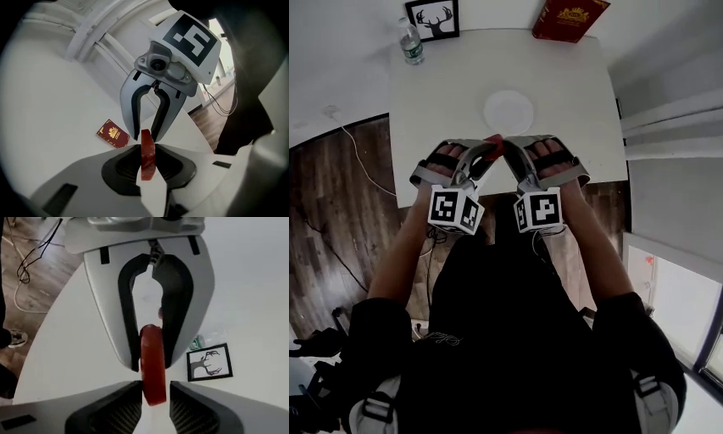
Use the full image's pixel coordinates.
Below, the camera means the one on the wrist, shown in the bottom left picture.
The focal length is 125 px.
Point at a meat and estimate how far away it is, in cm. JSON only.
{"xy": [152, 360], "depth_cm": 8.4}
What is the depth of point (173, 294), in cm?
11.8
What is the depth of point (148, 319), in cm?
94.3
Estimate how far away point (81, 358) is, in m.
0.71
